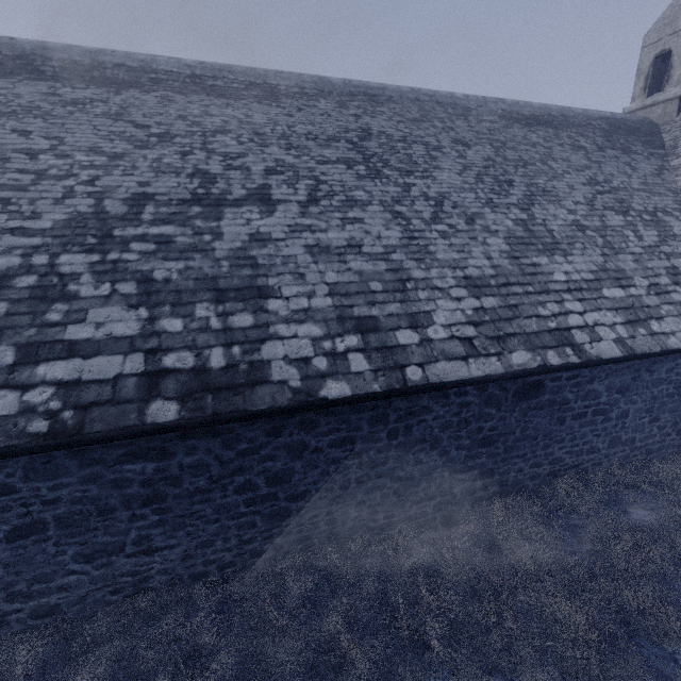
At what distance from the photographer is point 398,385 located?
4.61 meters

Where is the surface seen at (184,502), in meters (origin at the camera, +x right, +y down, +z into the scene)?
(-1.98, 2.06, 4.32)

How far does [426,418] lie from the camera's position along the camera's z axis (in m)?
5.13

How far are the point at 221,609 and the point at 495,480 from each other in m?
4.65

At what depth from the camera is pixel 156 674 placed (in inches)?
153

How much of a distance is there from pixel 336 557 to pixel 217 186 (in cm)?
639

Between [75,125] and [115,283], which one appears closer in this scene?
[115,283]

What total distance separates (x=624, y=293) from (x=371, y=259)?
17.0 feet

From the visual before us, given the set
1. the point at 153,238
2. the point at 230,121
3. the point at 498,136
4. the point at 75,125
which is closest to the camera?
the point at 153,238

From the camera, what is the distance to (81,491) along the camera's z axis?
3902 mm

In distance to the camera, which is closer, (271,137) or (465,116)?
(271,137)

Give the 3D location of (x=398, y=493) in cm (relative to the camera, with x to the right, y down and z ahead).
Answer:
(91, 240, 535)

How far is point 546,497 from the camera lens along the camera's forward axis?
20.1ft

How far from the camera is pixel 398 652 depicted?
4000 millimetres

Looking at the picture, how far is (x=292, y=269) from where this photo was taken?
17.5ft

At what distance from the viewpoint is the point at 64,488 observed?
3842 millimetres

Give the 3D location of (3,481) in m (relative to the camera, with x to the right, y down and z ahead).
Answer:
(-3.60, 1.51, 3.64)

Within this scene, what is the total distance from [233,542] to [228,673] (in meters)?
1.35

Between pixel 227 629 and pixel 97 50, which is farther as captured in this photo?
pixel 97 50

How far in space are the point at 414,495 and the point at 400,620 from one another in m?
1.67

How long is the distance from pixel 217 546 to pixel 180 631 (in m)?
0.91

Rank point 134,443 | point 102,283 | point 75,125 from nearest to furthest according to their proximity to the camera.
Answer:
1. point 134,443
2. point 102,283
3. point 75,125

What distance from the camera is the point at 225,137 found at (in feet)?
23.3
